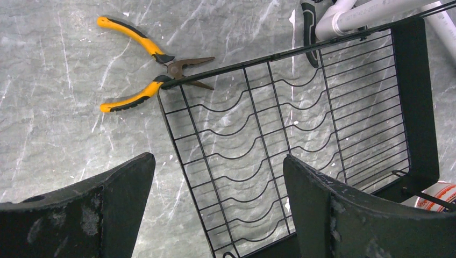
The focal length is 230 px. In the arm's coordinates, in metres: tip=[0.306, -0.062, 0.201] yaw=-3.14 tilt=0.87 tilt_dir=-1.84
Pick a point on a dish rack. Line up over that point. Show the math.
Dish rack: pixel (331, 115)
Going straight down, the gripper lands at: (183, 134)
Gap right in the image: about 0.253 m
Gap up in the image: about 0.031 m
Image right, in the arm's axes = (cos(yaw), sin(yaw)) = (cos(-3.14), sin(-3.14)) = (-1.000, -0.002)
Image up, in the arm's axes = (-sin(yaw), cos(yaw)) = (0.002, -1.000)
Move = gap right * image right + gap up * image up = 0.253 * (-1.000, -0.002) + 0.031 * (0.002, -1.000) = (-0.253, -0.032) m
Goal = tip + move = (0.306, -0.062) + (-0.253, -0.032) = (0.053, -0.094) m
Distance to move = sqrt((-0.253)^2 + (-0.032)^2) = 0.255 m
Lined up before the move (within 0.02 m)? 0.255 >= 0.02, so no
